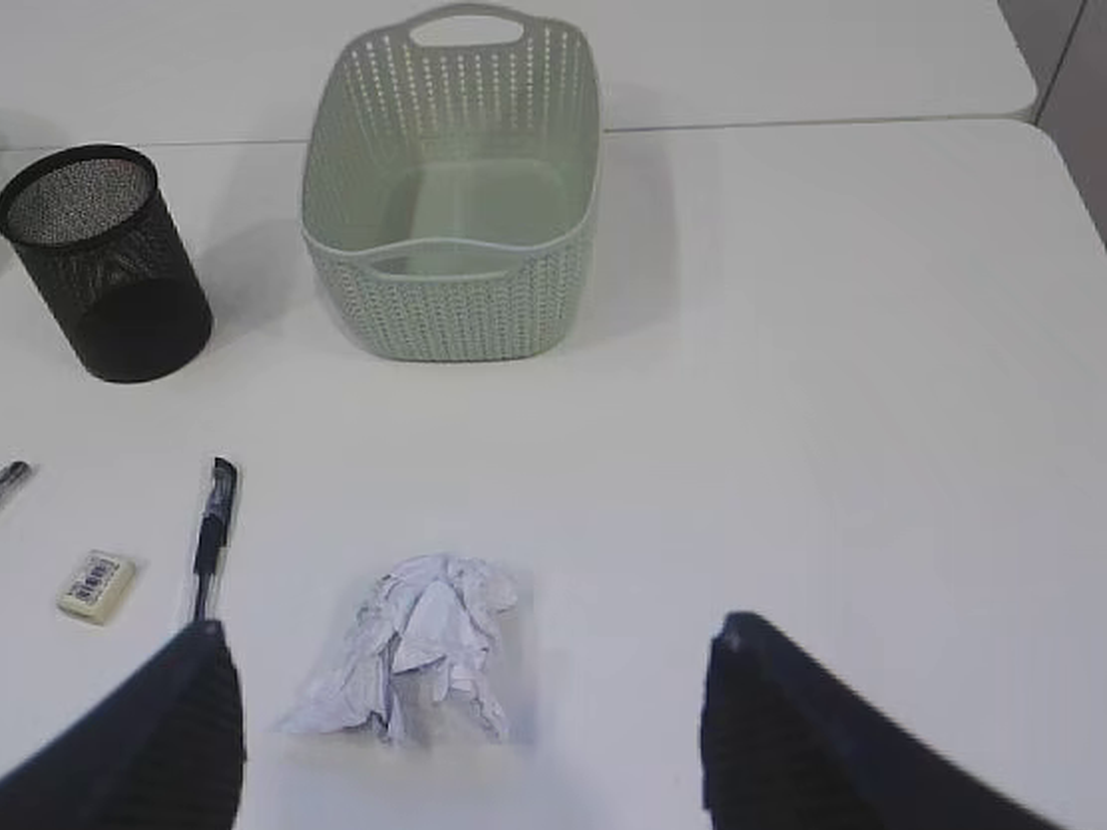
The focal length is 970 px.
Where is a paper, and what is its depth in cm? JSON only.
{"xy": [427, 625], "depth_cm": 40.1}
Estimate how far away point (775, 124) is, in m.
0.64
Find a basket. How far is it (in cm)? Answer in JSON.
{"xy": [450, 188], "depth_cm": 63.1}
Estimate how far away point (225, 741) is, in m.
0.11
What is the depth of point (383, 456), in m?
0.51
